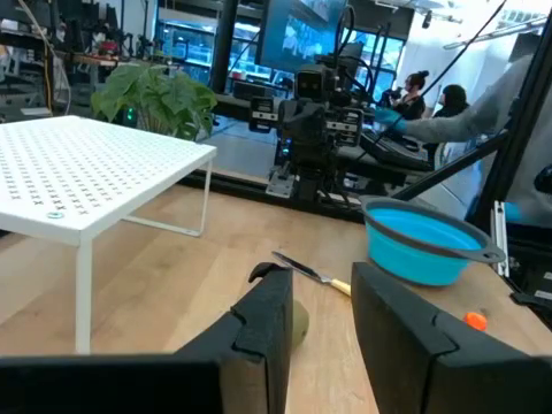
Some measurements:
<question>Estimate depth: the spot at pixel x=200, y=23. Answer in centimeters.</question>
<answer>The depth is 407.6 centimeters.</answer>
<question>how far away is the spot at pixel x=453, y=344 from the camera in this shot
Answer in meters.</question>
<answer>Estimated at 0.060 meters.</answer>
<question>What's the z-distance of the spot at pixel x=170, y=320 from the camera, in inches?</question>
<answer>The depth is 14.7 inches.</answer>
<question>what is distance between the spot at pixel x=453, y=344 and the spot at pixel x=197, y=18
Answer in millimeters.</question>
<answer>Best guess: 4594 millimeters.</answer>
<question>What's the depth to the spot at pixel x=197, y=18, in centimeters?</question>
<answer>Roughly 406.8 centimeters.</answer>
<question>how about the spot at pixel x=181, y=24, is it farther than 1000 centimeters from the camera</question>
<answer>no</answer>
